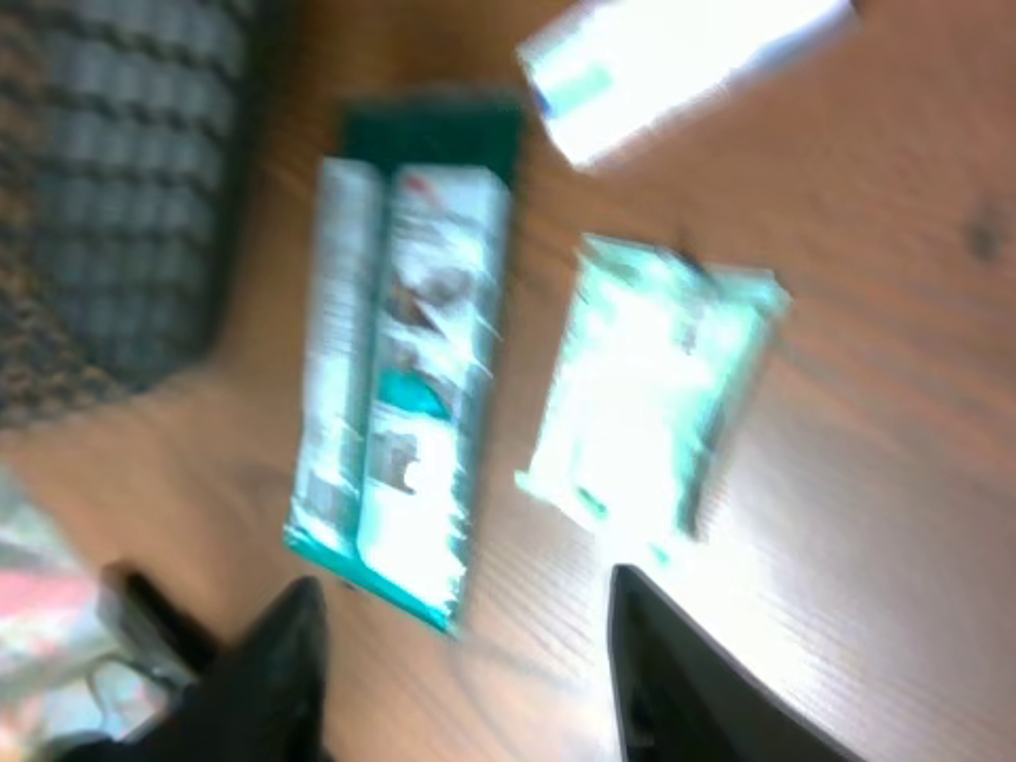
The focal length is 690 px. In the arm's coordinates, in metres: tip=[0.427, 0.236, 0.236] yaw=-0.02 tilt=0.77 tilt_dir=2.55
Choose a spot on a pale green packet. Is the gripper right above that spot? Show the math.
Pale green packet: pixel (667, 320)
Where the gripper would land: (824, 447)
Gap right in the image ≈ -0.065 m
Gap up in the image ≈ 0.053 m
Image right, in the arm's axes = (cos(yaw), sin(yaw)) = (cos(-0.02), sin(-0.02)) = (1.000, -0.020)
Image up, in the arm's axes = (-sin(yaw), cos(yaw)) = (0.020, 1.000)
Move = gap right · image right + gap up · image up = -0.065 · (1.000, -0.020) + 0.053 · (0.020, 1.000) = (-0.064, 0.054) m
Goal = tip + move = (0.427, 0.236) + (-0.064, 0.054) = (0.363, 0.290) m
Length of the move = √((-0.064)² + 0.054²) = 0.084 m
Lined up (within 0.02 m)? 0.084 ≥ 0.02, so no
